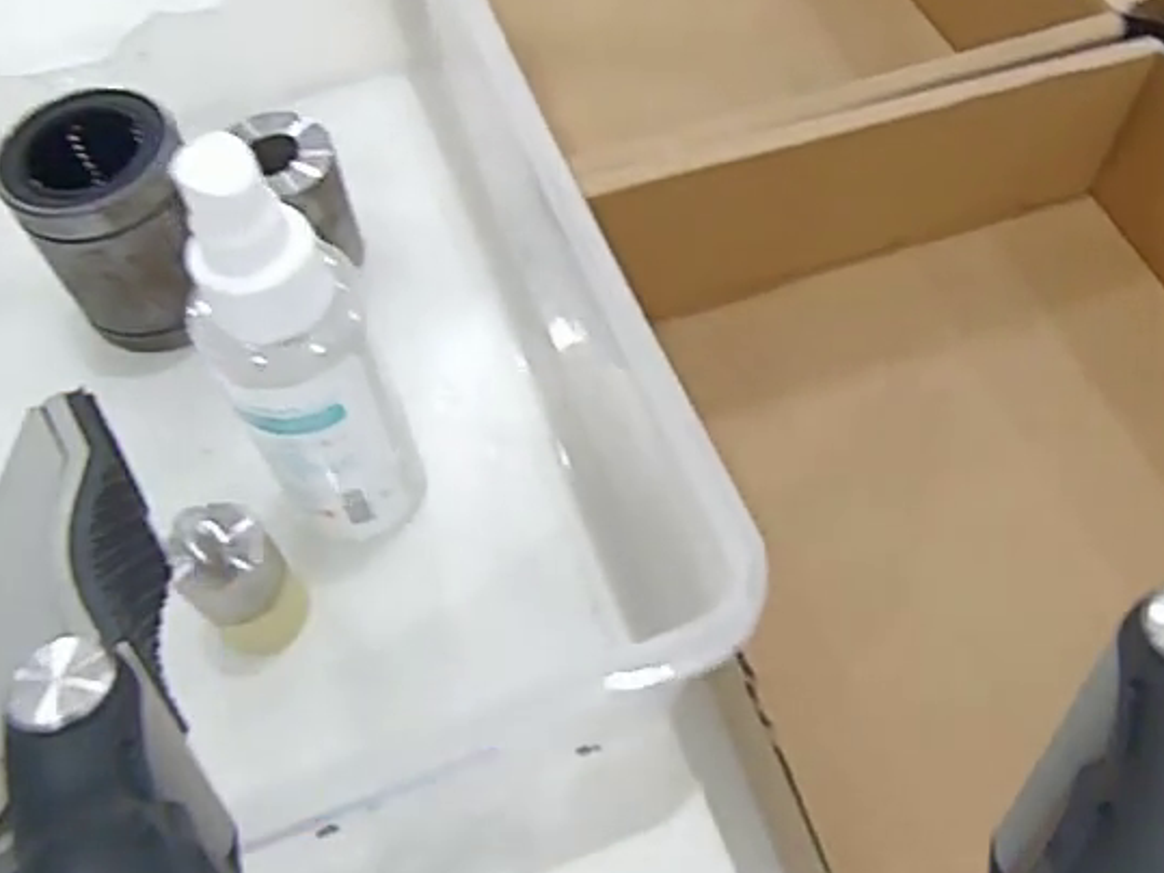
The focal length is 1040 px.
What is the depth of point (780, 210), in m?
0.332
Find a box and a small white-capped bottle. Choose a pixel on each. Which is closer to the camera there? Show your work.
Box: at (996, 294), depth ~ 36.3 cm
Small white-capped bottle: at (275, 325), depth ~ 22.5 cm
Compare the depths: 22.5 < 36.3
Closer: small white-capped bottle
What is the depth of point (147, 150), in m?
0.296
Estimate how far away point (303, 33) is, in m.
0.390
